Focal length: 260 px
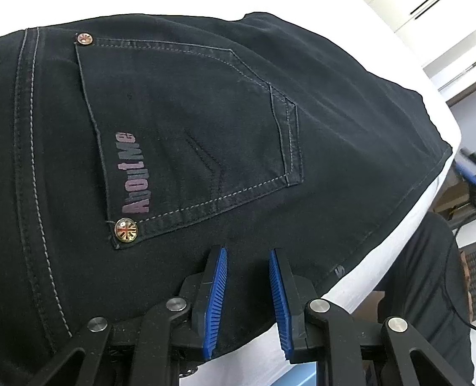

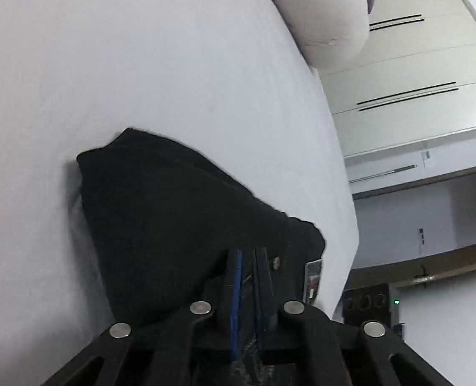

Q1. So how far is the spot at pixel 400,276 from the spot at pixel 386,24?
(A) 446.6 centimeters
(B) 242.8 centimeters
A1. (B)

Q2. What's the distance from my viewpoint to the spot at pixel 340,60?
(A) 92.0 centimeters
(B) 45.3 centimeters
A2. (A)

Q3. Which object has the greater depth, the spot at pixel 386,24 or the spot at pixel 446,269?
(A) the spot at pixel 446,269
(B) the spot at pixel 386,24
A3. (B)

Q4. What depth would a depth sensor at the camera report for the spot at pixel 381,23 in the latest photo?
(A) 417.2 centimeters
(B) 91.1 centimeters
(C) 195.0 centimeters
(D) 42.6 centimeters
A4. (C)

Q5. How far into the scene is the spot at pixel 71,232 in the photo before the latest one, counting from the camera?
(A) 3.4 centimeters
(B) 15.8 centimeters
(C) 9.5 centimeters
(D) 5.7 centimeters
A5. (C)

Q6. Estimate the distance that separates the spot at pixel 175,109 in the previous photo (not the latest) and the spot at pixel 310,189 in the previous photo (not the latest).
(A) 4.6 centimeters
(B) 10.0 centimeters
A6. (B)

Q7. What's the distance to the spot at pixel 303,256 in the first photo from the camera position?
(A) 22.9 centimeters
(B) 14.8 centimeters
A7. (B)

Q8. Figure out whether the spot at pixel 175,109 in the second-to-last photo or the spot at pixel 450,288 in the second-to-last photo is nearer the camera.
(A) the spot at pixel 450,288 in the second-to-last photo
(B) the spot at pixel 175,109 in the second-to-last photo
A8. (B)

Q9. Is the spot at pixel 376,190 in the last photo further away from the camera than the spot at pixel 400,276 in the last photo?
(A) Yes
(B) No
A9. (A)

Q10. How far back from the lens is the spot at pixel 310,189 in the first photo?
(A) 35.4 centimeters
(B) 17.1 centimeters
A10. (B)

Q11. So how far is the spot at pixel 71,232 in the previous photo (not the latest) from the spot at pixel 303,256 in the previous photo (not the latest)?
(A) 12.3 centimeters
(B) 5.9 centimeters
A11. (A)

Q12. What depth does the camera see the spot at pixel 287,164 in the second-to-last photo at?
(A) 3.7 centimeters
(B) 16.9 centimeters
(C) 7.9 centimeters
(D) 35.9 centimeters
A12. (B)

